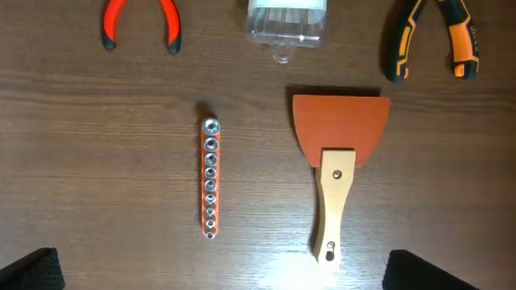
Query: To move the orange scraper at pixel 339,122 toward the frame edge it is already nearest, should the wrist yaw left or right?
Result: left
Query: Is the wooden handle at pixel 337,167 closest to the left or right edge of the photo?
Result: right
Query: Taking x to grow rightward, would the offset dx = x_centre - x_object for the orange scraper at pixel 339,122 be positive or negative?
Result: negative
